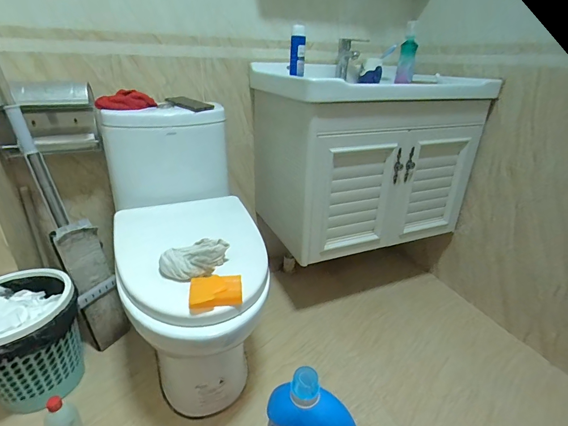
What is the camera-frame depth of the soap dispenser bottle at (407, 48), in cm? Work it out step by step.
Edge pixels: (414, 20), (402, 83)
Physical size across the line of sight ≈ 24.4 cm
Size in pixels = √((414 - 402)² + (83 - 20)²) = 64 px
Focal length ≈ 330 px
Depth = focal length × physical size / size in pixels = 330 × 24.4 / 64 = 125.8 cm
